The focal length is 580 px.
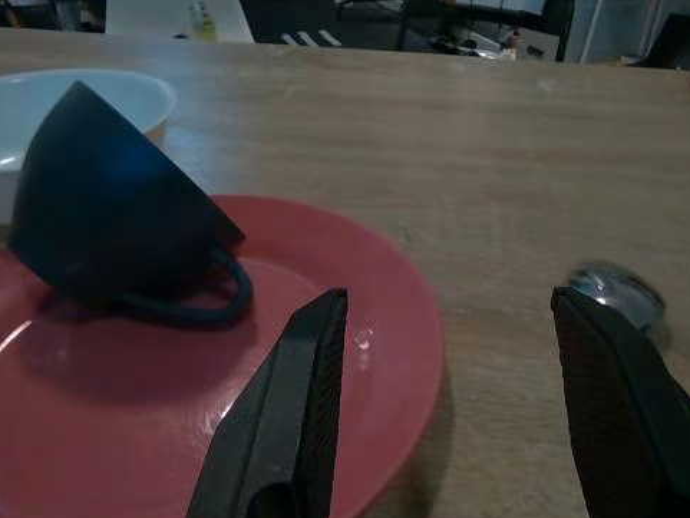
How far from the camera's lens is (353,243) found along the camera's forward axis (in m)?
0.28

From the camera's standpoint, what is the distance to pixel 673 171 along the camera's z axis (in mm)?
383

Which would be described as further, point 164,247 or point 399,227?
point 399,227

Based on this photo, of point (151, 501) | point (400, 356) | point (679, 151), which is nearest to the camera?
point (151, 501)

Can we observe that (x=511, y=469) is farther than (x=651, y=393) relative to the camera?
Yes

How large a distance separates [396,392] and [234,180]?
8.24 inches

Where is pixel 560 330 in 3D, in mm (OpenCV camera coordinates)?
(39, 13, 106)

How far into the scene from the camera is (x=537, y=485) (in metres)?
0.19

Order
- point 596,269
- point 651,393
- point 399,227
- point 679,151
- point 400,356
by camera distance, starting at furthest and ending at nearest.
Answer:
point 679,151, point 399,227, point 596,269, point 400,356, point 651,393

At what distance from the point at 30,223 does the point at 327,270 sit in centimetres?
12.1

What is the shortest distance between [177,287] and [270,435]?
20.3 centimetres

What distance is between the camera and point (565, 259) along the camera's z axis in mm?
296

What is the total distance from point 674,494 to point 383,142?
1.245 ft

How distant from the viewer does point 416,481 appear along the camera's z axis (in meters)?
0.19

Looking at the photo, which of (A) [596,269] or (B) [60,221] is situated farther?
(A) [596,269]

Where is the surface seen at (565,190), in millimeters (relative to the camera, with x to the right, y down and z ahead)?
(140, -43, 362)

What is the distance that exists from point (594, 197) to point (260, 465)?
1.092ft

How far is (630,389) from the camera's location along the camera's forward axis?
2.97 inches

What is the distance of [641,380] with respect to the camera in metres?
0.08

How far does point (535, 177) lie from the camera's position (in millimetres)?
377

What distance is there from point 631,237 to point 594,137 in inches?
5.97

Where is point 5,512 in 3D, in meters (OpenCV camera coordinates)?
(-0.100, 0.075, 0.185)

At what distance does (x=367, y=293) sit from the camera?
25.9 centimetres
